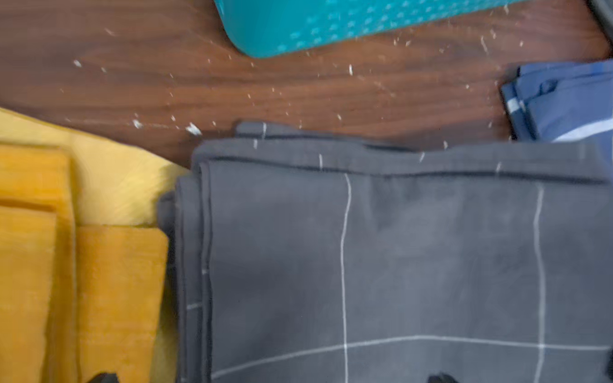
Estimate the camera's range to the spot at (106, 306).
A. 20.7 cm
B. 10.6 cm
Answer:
B. 10.6 cm
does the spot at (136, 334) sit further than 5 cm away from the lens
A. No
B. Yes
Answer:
B. Yes
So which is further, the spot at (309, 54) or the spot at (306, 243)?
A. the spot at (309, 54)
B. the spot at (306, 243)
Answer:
A. the spot at (309, 54)
